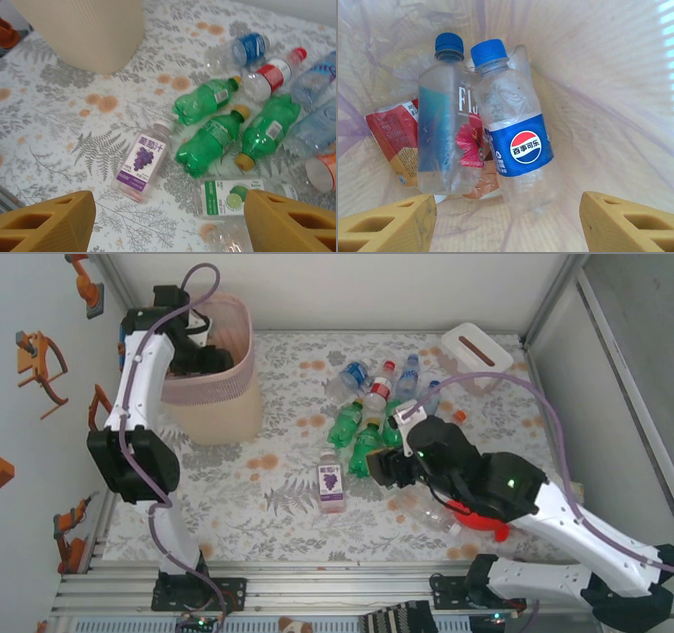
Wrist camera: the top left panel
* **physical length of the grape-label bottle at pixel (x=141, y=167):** 0.152 m
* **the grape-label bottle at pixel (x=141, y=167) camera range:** 0.357 m
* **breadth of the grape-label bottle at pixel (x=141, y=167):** 0.063 m
